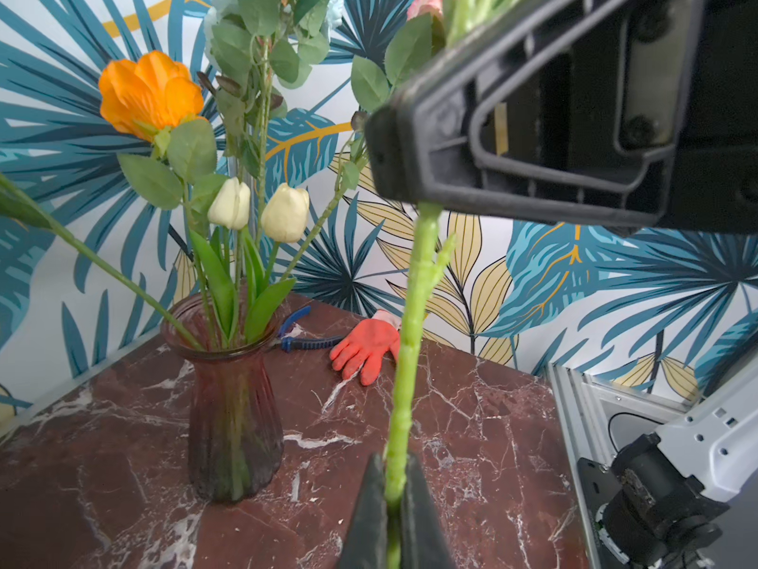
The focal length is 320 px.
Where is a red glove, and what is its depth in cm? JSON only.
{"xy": [373, 336], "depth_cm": 64.1}
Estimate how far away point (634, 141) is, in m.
0.081
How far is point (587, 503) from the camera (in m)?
0.440
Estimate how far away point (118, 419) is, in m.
0.422
